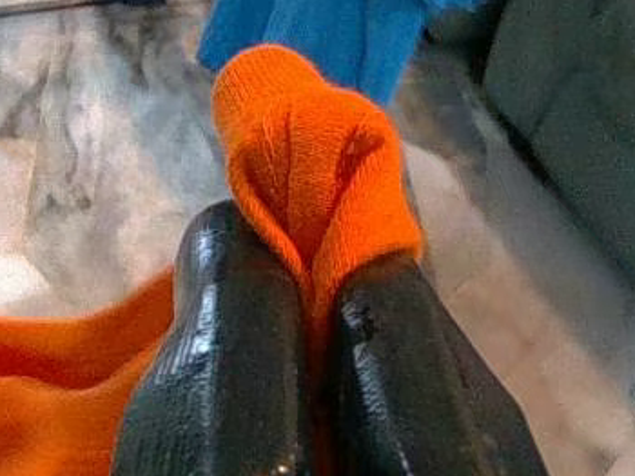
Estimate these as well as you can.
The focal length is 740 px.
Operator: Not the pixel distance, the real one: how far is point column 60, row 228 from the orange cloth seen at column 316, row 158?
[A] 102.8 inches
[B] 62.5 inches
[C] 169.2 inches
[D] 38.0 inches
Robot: D
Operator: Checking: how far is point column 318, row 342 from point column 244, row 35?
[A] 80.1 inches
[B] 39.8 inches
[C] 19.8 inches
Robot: B
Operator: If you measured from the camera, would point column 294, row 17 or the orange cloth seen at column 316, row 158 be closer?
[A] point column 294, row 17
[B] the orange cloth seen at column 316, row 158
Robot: B
